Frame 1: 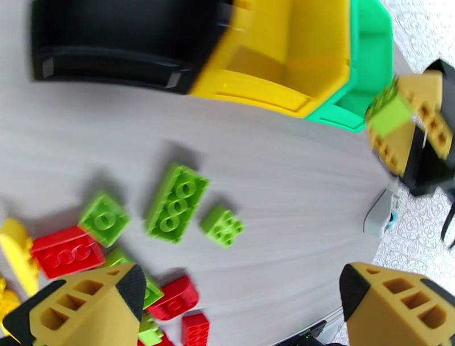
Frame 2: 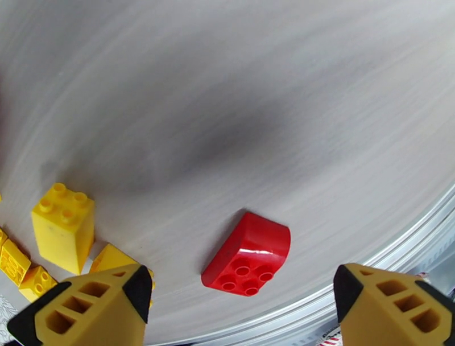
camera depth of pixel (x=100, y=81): 9.5 centimetres.
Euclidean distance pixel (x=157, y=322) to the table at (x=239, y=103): 20.6 centimetres.
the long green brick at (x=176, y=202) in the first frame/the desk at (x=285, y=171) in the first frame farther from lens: The desk.
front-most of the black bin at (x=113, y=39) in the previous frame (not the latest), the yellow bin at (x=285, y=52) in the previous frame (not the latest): The black bin.
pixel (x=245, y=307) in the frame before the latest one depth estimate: 30.6 centimetres.
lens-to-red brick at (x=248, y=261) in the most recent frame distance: 12.5 centimetres.
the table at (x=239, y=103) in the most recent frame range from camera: 10.8 centimetres.
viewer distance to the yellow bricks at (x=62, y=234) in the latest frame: 9.2 centimetres.
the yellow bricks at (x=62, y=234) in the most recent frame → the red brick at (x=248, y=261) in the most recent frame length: 10.2 centimetres.
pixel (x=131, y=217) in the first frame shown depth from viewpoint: 19.0 centimetres.
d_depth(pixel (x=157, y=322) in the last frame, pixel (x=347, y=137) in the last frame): 5.9 centimetres.
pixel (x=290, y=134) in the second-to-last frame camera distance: 26.8 centimetres.
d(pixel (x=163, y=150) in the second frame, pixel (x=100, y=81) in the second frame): 4.8 centimetres.
